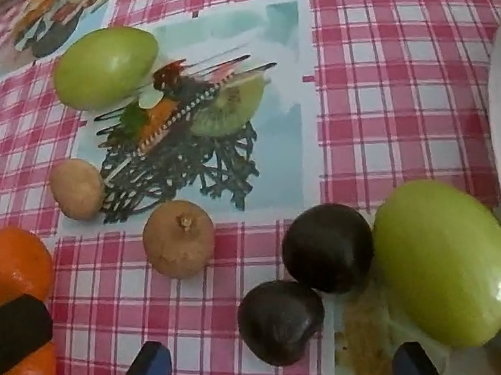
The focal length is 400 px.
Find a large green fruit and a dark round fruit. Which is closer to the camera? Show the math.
Large green fruit: pixel (447, 261), depth ≈ 9.5 cm
Dark round fruit: pixel (329, 247), depth ≈ 11.5 cm
Depths: 9.5 < 11.5
Closer: large green fruit
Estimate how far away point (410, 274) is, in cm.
10.1
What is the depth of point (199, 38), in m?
0.18
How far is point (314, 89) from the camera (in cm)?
15.5
